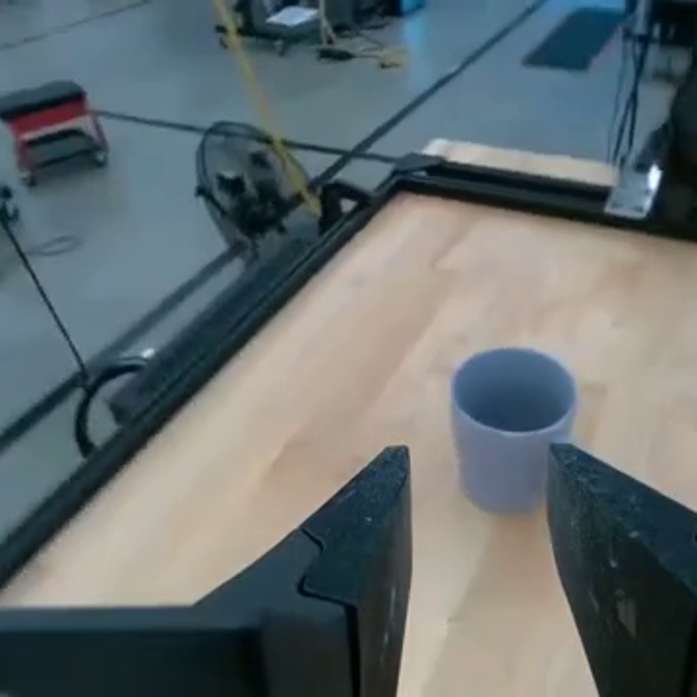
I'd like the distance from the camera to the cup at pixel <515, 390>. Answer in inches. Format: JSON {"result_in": 18.7}
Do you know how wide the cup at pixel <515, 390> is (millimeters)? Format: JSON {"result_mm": 77}
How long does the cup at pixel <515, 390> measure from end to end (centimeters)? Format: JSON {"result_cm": 12.0}
